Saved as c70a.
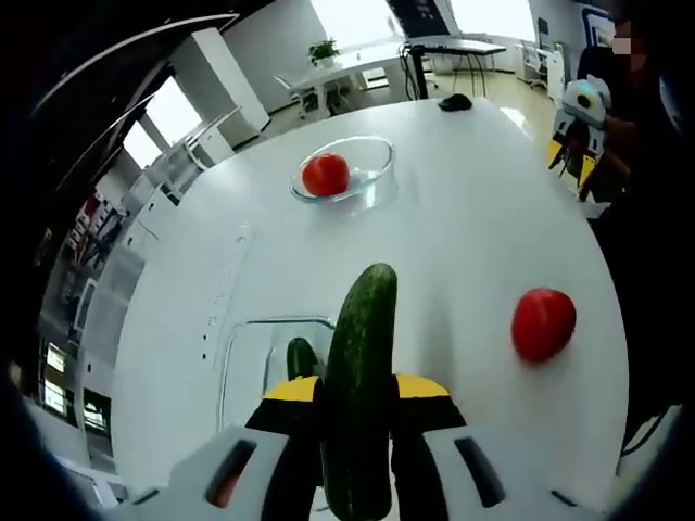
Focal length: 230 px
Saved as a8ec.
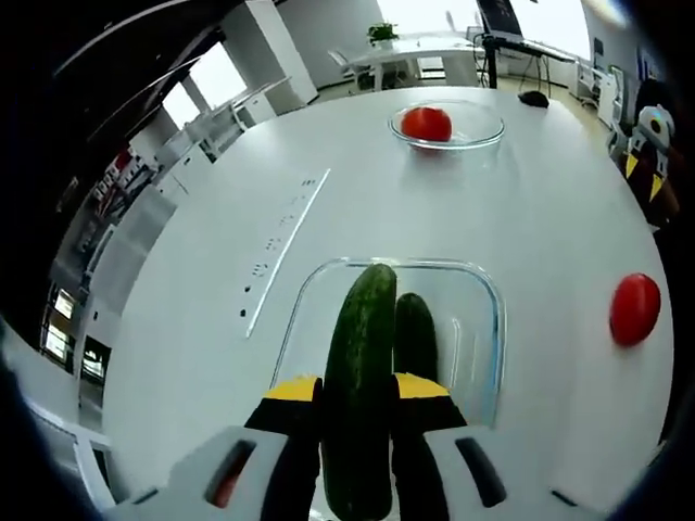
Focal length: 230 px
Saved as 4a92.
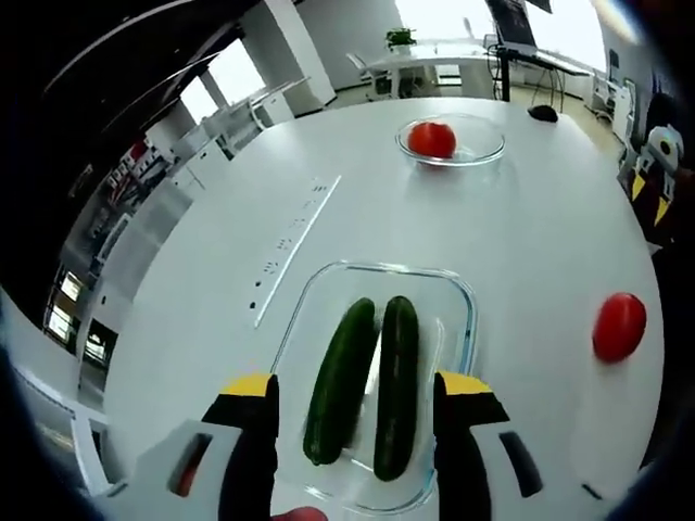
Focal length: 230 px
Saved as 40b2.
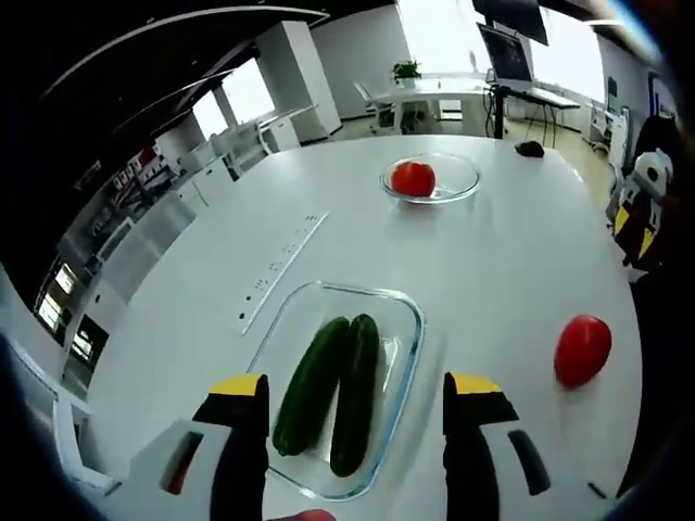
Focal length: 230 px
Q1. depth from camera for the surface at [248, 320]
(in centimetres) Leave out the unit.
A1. 31.1

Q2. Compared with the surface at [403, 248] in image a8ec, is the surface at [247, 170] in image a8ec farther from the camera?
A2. Yep.

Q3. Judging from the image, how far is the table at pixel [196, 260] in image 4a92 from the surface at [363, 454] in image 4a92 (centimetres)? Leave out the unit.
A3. 47.9

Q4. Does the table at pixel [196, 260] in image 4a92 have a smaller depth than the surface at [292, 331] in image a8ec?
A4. Nope.

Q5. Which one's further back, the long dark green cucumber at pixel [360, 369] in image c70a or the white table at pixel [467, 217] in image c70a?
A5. white table

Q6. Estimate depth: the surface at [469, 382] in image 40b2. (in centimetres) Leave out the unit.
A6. 8.8

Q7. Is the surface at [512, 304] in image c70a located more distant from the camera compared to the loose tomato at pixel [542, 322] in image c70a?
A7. Yep.

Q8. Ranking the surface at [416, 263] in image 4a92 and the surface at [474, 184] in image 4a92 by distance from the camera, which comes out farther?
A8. surface at [474, 184] in image 4a92

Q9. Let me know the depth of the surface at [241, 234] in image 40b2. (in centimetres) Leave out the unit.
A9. 49.0

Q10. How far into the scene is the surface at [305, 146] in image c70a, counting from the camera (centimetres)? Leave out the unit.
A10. 54.6

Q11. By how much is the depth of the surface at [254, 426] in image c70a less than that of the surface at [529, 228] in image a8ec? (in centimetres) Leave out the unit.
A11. 13.6

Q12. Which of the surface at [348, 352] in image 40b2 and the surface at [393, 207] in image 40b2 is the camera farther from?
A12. surface at [393, 207] in image 40b2

